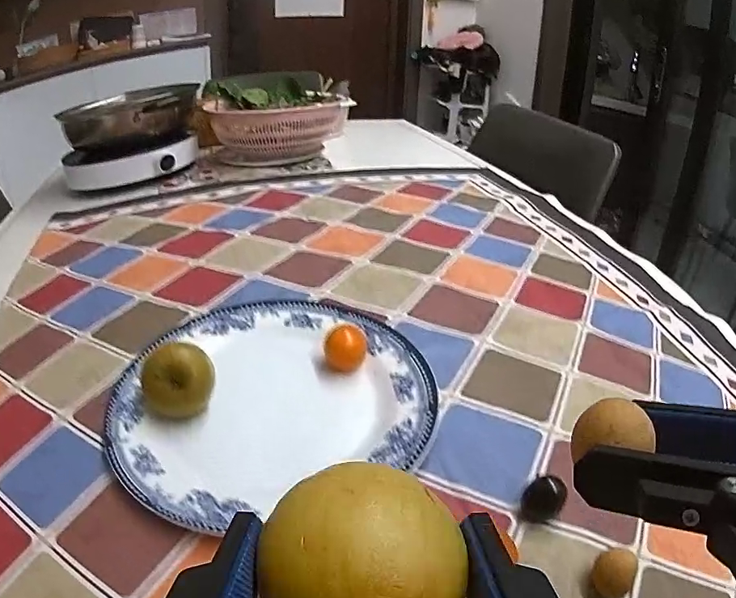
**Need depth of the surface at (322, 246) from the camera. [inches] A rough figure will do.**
That's 21 inches.

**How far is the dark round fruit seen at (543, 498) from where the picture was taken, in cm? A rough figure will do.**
The camera is 24 centimetres from the dark round fruit seen at (543, 498).

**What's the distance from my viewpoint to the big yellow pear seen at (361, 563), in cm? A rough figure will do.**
The camera is 8 centimetres from the big yellow pear seen at (361, 563).

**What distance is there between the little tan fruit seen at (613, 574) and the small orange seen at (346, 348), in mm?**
~221 millimetres

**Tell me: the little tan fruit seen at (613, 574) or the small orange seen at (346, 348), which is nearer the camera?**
Closer: the little tan fruit

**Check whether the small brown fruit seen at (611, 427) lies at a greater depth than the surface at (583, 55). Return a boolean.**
False

